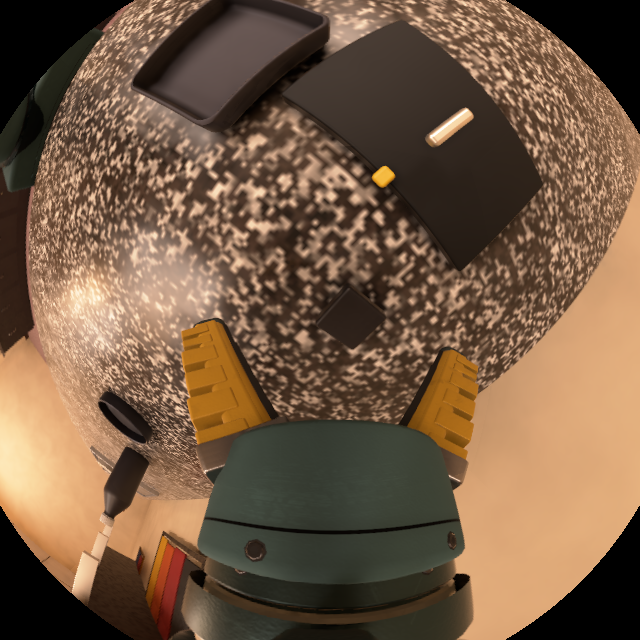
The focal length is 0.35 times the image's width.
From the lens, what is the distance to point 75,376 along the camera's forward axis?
0.737 feet

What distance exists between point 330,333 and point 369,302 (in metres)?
0.030

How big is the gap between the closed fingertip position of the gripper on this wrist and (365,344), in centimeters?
4.2

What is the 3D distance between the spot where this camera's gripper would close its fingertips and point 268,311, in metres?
0.054

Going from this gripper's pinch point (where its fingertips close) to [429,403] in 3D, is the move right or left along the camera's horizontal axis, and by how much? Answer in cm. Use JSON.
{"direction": "right", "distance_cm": 3.3}

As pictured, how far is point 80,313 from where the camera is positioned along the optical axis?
6.02 inches

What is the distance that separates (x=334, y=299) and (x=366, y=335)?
0.030 metres

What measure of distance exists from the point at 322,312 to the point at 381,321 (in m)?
0.036

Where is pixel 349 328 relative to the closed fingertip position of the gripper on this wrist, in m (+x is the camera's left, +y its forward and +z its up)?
(-0.011, 0.017, 0.015)

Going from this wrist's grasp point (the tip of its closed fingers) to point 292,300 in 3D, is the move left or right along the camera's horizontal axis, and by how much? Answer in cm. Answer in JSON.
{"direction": "left", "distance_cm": 2.4}

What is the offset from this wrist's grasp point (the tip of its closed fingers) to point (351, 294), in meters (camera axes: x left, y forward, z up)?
(-0.010, 0.007, 0.034)

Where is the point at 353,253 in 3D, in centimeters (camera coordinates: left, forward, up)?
(-1.9, 12.2, 3.8)

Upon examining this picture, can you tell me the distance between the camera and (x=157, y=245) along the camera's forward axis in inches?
4.73

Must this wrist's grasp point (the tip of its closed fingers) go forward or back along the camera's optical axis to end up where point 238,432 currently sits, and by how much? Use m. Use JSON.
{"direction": "back", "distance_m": 0.065}

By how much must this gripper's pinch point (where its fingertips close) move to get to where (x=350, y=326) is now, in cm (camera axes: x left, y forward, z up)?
(-1.1, 1.7, 1.6)

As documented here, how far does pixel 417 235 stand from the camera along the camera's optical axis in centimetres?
11.4

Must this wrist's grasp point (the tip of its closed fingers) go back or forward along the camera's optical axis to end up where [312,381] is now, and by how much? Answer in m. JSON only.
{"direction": "forward", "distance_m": 0.054}

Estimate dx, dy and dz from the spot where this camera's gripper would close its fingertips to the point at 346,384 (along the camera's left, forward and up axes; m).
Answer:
(-0.014, 0.054, -0.031)

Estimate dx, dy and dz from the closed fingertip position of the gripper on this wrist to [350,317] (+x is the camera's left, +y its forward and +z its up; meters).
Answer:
(-0.011, 0.014, 0.021)

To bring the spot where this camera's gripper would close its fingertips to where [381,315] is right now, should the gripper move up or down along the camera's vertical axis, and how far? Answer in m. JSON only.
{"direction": "up", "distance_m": 0.023}
